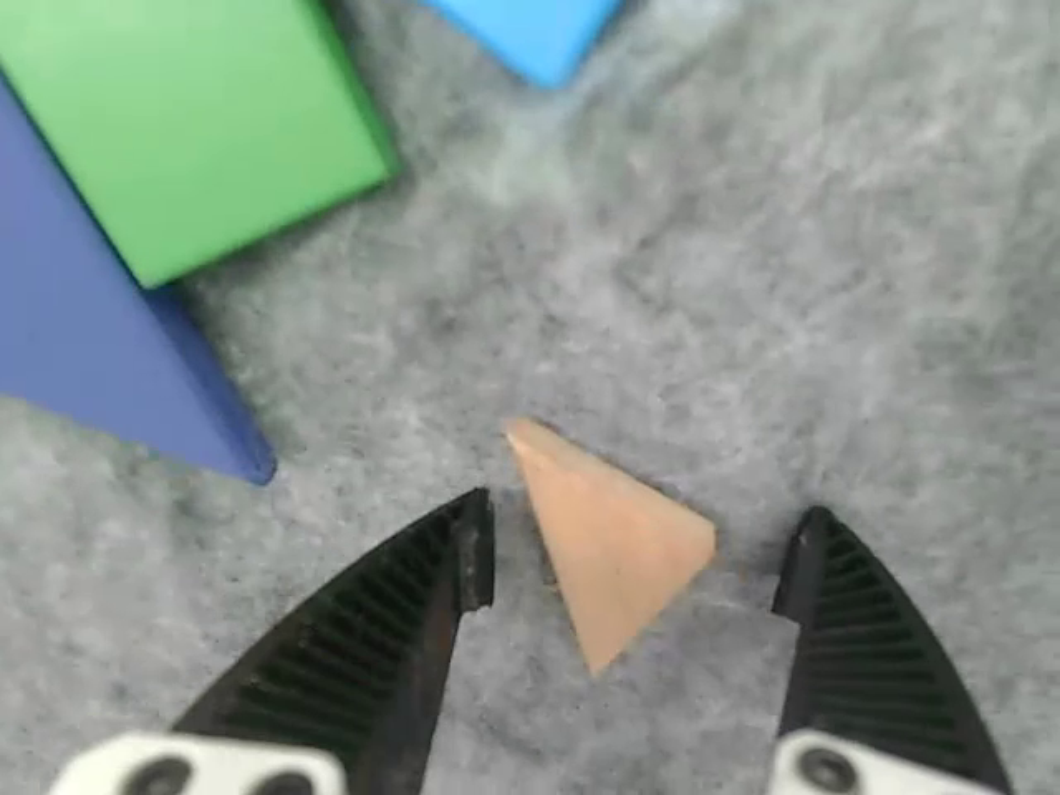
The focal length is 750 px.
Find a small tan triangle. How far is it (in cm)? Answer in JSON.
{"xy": [626, 547], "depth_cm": 11.4}
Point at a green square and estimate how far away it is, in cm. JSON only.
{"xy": [207, 123], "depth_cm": 8.7}
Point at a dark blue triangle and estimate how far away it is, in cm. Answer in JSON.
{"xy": [101, 351], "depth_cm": 10.0}
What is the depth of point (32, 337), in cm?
9.9
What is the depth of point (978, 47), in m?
0.087
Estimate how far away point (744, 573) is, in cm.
12.4
